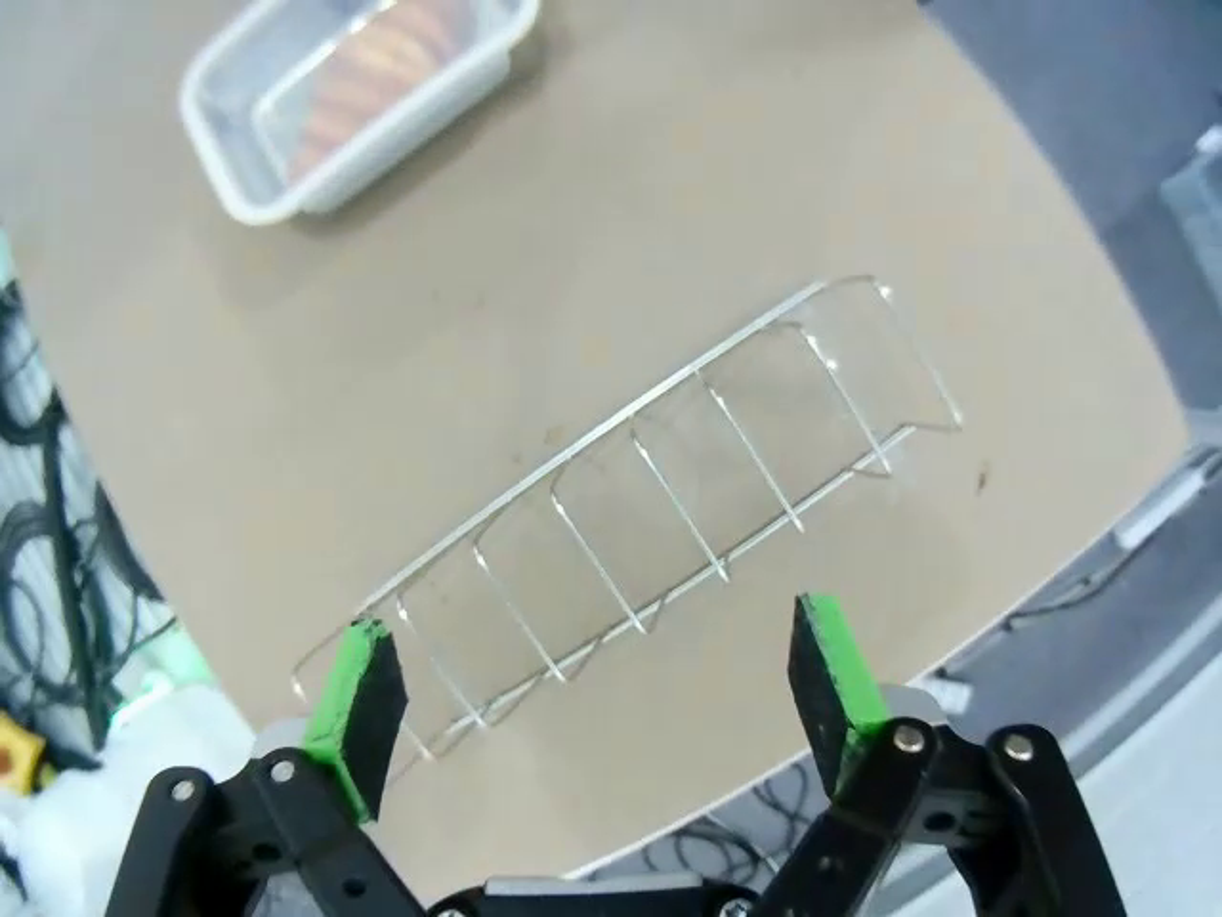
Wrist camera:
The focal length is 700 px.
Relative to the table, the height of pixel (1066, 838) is 28.2 cm.
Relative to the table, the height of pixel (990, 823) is 26.8 cm.
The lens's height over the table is 35.1 cm.
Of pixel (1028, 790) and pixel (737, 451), pixel (737, 451) is lower.
